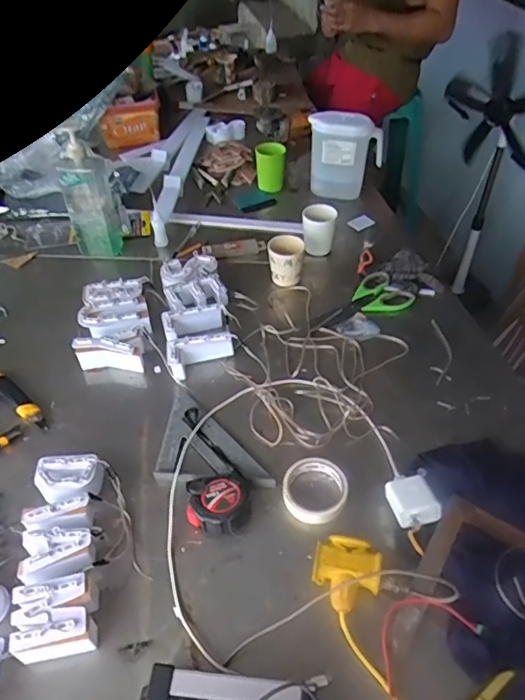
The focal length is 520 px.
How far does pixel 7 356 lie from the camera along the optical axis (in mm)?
968

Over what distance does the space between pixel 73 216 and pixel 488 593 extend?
104.8 cm

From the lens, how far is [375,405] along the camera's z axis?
853 mm

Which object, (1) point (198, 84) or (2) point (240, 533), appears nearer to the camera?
(2) point (240, 533)

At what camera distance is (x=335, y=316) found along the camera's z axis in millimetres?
1040

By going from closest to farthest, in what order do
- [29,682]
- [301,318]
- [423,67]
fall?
[29,682], [301,318], [423,67]

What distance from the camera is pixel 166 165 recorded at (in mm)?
1499

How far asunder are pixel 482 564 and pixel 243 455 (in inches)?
13.86

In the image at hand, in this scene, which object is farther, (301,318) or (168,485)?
(301,318)

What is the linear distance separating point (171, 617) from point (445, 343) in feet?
2.159

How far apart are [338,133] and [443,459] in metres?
0.904

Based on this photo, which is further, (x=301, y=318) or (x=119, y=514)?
(x=301, y=318)

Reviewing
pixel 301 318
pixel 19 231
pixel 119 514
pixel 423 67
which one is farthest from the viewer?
pixel 423 67

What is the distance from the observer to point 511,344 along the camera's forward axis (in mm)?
1847

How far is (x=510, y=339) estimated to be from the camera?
6.271 feet

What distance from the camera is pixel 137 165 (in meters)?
1.541

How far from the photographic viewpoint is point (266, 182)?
142.6cm

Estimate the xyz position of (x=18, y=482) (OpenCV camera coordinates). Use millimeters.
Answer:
(-360, 195, 771)

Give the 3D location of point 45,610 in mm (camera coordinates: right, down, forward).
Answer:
(-251, 301, 604)

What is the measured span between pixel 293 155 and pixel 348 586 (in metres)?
1.469

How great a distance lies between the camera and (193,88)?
1.956 meters

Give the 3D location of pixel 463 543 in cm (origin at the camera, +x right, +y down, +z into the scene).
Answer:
(25.4, 24.5, 66.0)

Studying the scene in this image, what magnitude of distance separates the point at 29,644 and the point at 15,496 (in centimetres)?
22.8
